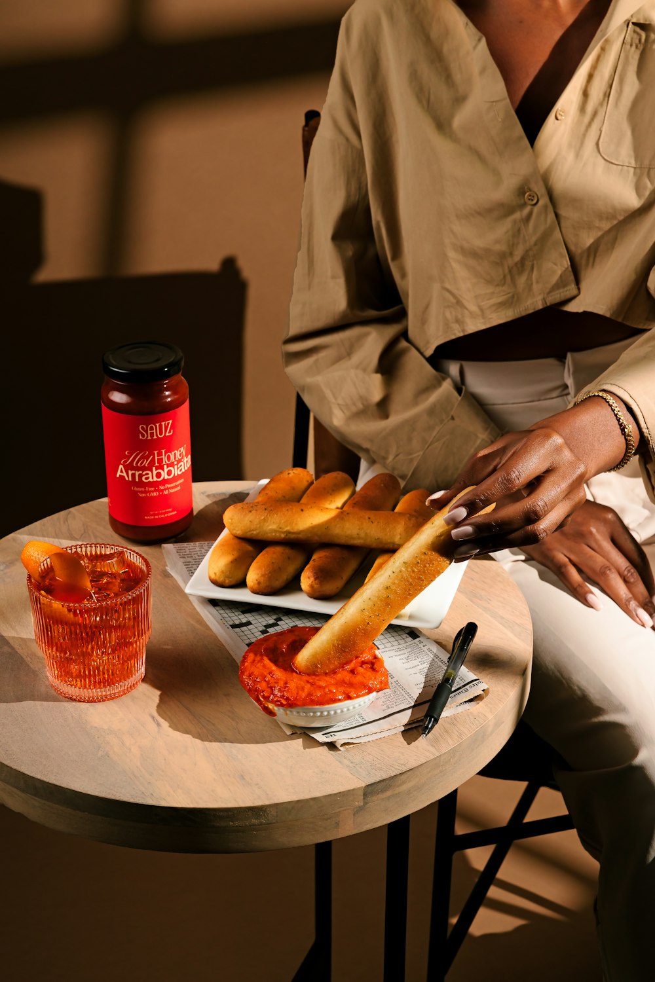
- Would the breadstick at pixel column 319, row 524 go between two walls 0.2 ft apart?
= yes
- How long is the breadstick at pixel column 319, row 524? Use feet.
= 0.5
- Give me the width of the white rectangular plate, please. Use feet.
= 0.4
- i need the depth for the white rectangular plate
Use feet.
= 4.1
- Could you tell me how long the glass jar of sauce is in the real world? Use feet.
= 0.6
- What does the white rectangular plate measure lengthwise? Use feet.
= 0.7
